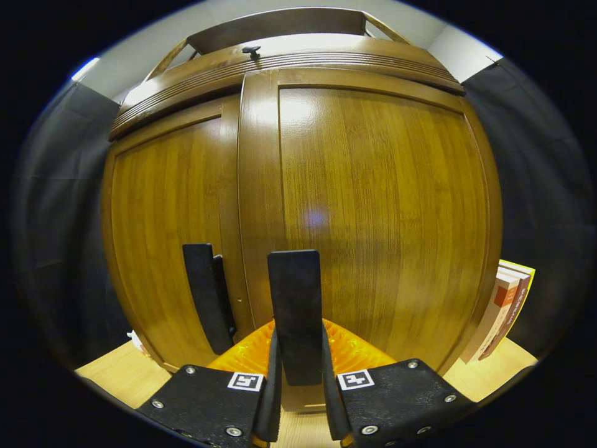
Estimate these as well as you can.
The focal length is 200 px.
Operator: Estimate depth: the spot at (379, 286).
Robot: 0.192 metres.
Operator: Tell me the distance from the viewpoint to the spot at (356, 258).
Robot: 0.190 metres.
Operator: How far is the spot at (331, 199) away from the spot at (304, 286)?
Robot: 0.101 metres.
Operator: depth check: the spot at (328, 248) vs the spot at (304, 286), which is farther
Robot: The spot at (328, 248).
Operator: camera to the spot at (392, 310) distance pls
Robot: 0.193 metres.
Operator: How far off is the spot at (190, 328) from whoever took this picture?
Robot: 0.214 metres.
Operator: camera to the spot at (331, 199) distance pls
Robot: 0.188 metres.
